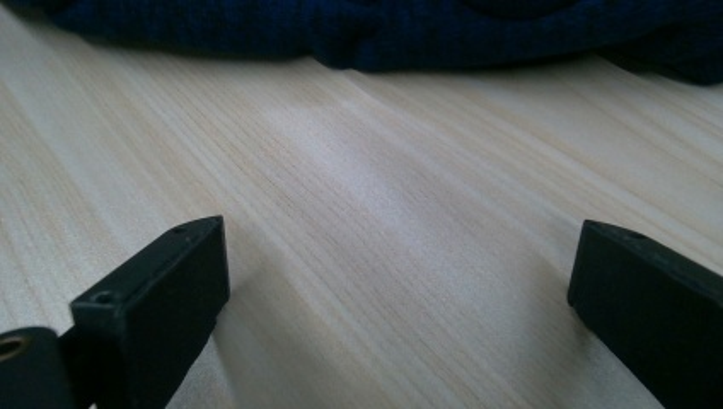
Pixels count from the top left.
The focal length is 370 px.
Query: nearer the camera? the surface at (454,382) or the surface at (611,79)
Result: the surface at (454,382)
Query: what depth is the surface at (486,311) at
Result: 4 inches
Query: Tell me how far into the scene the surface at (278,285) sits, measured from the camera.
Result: 4 inches
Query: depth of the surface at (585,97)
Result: 5 inches
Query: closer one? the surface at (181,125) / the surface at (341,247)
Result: the surface at (341,247)
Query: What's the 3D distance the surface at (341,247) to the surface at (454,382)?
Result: 2 inches
